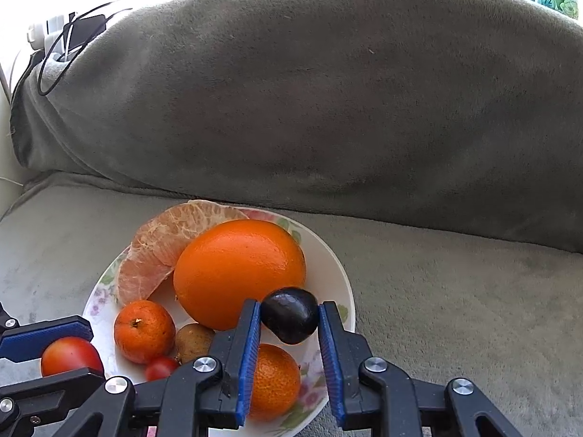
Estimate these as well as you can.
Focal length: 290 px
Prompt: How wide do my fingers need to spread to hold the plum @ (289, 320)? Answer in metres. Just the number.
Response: 0.023

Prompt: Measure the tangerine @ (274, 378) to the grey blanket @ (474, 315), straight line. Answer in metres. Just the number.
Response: 0.143

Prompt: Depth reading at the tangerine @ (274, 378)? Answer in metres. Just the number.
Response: 0.111

